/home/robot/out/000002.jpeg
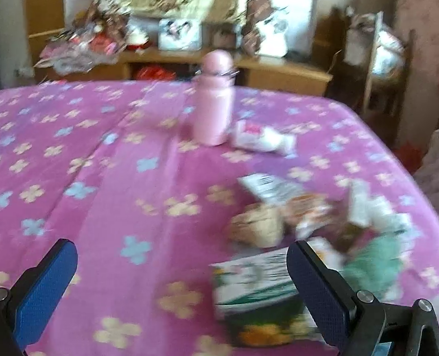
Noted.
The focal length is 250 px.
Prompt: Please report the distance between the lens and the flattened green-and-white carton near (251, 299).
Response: About 0.194 m from the camera.

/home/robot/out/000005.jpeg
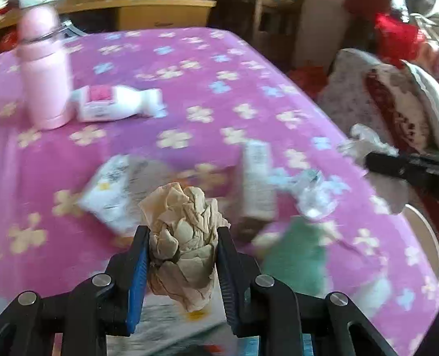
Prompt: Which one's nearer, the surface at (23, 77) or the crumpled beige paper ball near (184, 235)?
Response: Should be the crumpled beige paper ball near (184, 235).

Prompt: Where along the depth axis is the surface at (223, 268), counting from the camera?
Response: Around 0.092 m.

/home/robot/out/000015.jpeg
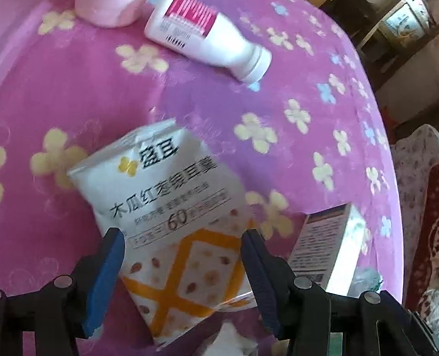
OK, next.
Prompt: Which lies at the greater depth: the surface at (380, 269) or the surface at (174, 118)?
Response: The surface at (380, 269), by depth.

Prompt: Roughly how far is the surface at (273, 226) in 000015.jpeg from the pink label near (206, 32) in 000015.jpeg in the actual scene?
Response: About 0.163 m.

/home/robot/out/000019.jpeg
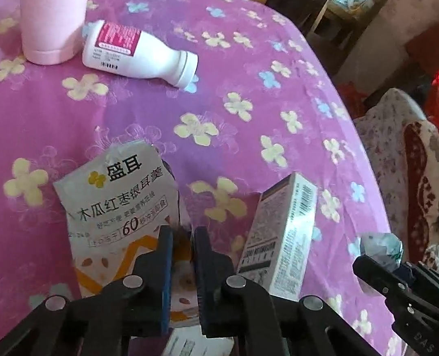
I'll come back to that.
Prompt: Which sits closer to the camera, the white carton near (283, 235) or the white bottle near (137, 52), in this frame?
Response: Looks like the white carton.

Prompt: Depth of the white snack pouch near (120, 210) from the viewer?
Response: Approximately 0.143 m.

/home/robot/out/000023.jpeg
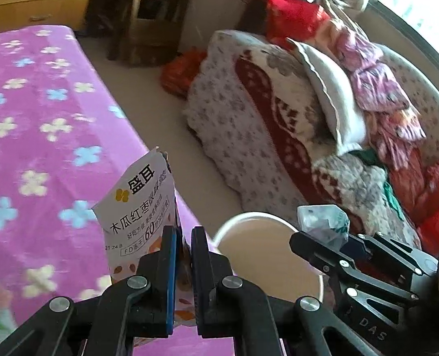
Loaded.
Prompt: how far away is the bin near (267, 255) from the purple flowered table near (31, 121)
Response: Around 0.553 m.

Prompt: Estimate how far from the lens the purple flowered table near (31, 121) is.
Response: About 0.286 m.

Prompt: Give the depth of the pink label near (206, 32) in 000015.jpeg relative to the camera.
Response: Roughly 0.172 m from the viewpoint.

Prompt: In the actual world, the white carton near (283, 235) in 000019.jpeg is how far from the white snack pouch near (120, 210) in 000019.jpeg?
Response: Estimated: 0.108 m.

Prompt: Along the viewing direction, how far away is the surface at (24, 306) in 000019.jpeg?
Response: It's 0.109 m away.

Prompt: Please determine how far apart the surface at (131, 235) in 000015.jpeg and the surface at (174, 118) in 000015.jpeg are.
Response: 0.093 m

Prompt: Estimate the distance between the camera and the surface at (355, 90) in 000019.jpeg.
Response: It's roughly 1.202 m from the lens.

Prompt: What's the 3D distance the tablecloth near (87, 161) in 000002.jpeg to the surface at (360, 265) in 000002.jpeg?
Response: They're about 0.413 m apart.

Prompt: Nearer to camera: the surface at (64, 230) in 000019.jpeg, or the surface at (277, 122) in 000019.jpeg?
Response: The surface at (64, 230) in 000019.jpeg, by the look of it.

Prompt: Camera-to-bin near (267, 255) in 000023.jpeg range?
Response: The depth is 0.572 m.

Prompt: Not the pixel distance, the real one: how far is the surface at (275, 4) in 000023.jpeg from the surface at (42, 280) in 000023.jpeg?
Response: Roughly 1.123 m in a straight line.

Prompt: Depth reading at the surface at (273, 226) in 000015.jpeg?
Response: Roughly 0.195 m.

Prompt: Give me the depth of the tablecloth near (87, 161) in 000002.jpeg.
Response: Around 0.374 m.

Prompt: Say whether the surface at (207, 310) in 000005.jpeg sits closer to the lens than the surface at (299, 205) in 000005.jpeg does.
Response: Yes

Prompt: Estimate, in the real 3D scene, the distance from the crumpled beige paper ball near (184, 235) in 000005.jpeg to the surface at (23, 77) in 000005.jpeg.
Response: It's about 0.287 m.

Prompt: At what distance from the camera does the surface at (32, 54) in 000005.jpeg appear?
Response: It's roughly 0.199 m from the lens.

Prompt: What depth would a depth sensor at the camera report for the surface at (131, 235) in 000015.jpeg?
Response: About 0.127 m from the camera.

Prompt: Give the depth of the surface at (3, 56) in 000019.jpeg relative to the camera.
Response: Estimated at 0.167 m.

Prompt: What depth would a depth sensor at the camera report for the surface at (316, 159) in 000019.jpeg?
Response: It's 0.308 m away.

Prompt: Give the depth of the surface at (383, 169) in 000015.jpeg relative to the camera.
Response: The camera is 0.346 m from the surface at (383, 169) in 000015.jpeg.

